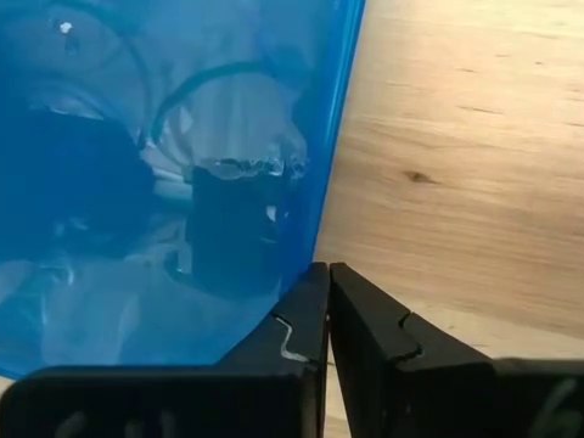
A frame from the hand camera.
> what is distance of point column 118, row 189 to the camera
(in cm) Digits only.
14
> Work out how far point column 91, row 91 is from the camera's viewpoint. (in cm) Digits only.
13
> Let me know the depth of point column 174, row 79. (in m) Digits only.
0.13
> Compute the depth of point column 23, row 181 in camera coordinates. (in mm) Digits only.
144
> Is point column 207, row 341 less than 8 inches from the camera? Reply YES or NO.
YES
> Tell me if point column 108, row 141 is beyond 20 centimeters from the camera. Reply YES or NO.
NO
